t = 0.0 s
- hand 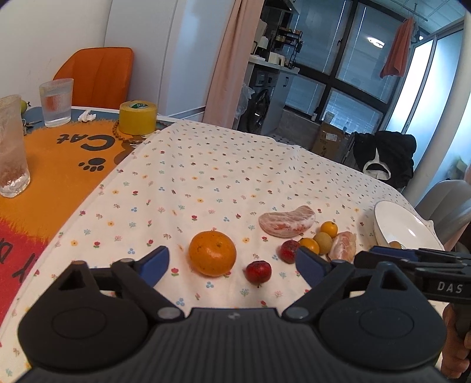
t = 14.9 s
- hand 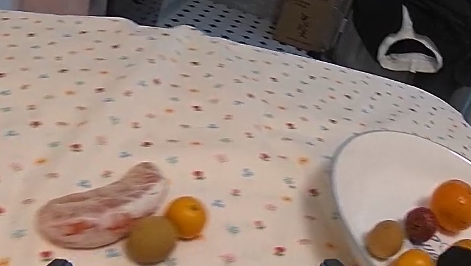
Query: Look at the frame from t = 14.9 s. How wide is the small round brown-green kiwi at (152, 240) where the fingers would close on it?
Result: The small round brown-green kiwi at (152, 240) has a width of 3.0 centimetres.
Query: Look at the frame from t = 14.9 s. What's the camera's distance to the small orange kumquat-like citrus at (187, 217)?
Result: The image puts the small orange kumquat-like citrus at (187, 217) at a depth of 26.5 centimetres.
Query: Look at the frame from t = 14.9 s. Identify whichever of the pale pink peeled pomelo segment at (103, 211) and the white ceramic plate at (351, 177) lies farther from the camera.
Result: Ranking the pale pink peeled pomelo segment at (103, 211) and the white ceramic plate at (351, 177) by depth, the farther comes out as the white ceramic plate.
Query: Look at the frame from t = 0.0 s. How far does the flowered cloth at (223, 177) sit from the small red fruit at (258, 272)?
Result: The flowered cloth at (223, 177) lies at a distance from the small red fruit at (258, 272) of about 17.7 centimetres.
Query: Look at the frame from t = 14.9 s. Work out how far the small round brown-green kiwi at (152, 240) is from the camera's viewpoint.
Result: Along the camera's viewing axis, the small round brown-green kiwi at (152, 240) is 24.5 centimetres out.
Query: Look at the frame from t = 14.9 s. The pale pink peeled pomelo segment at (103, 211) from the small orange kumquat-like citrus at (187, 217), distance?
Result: Measured in 3D, the distance from the pale pink peeled pomelo segment at (103, 211) to the small orange kumquat-like citrus at (187, 217) is 4.8 centimetres.
